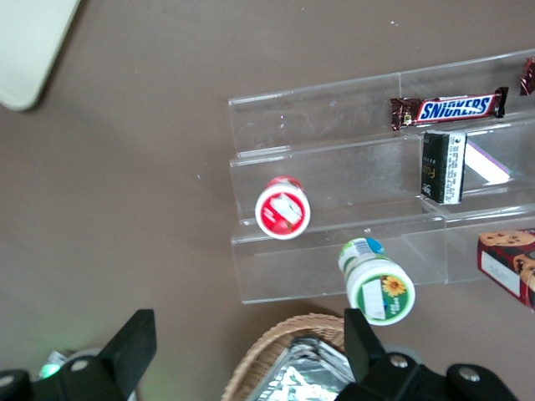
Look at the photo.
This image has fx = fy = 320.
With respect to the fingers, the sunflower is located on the right.
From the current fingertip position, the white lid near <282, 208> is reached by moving 20mm right, 24mm up and 171mm forward.
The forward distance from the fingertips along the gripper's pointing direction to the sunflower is 110mm.
